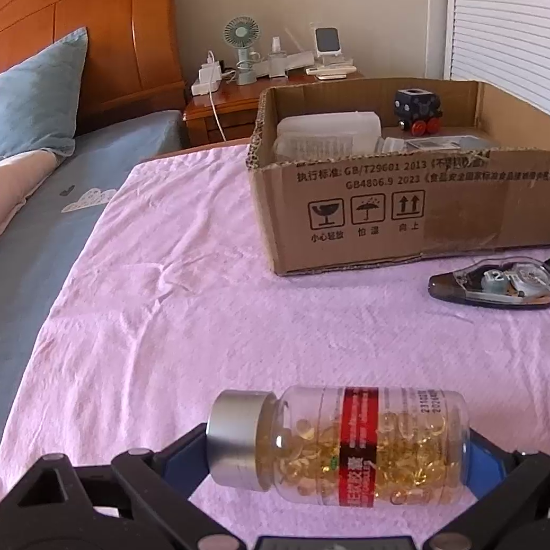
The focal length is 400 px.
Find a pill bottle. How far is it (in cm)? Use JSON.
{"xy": [349, 446], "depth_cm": 11.9}
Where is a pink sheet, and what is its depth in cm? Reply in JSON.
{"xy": [173, 308], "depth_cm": 22.9}
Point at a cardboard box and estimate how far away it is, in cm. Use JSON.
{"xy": [540, 188], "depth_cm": 21.4}
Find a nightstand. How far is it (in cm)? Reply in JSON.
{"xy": [237, 102], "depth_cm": 76.6}
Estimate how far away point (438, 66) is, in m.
1.072
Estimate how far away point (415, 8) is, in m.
0.925
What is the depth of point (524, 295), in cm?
21.3
